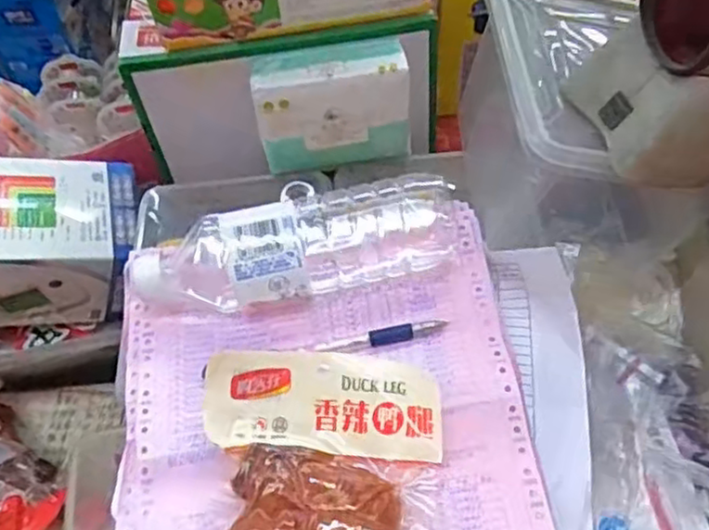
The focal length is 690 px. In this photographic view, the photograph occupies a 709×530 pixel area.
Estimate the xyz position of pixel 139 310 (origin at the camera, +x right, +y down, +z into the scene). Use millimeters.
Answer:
(-151, 32, 483)

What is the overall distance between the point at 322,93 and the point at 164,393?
9.39 inches

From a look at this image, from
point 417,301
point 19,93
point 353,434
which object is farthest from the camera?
point 19,93

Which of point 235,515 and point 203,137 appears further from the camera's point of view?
point 203,137

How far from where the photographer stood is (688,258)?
1.708 ft

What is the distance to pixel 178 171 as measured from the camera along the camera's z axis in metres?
0.591

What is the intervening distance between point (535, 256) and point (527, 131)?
0.344 feet

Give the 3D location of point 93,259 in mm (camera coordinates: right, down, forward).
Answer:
(-212, -4, 559)

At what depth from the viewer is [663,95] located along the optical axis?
370 mm

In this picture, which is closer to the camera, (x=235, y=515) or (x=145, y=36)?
(x=235, y=515)

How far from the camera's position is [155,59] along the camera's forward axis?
0.528 m

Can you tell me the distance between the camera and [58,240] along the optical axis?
55.4 cm

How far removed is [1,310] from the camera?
59.7 cm

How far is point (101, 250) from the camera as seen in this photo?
56.2 centimetres

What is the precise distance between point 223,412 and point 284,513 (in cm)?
7.2

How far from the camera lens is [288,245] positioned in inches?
17.20

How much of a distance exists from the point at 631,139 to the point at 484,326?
0.150 m

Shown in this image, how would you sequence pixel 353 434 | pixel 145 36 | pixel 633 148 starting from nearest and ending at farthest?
pixel 633 148 < pixel 353 434 < pixel 145 36

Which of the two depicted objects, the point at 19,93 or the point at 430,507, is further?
the point at 19,93

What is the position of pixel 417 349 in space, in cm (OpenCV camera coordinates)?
(4.1, 5.6, 45.0)

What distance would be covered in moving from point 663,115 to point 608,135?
0.038m

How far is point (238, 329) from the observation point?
18.66 inches

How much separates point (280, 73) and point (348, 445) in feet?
0.878
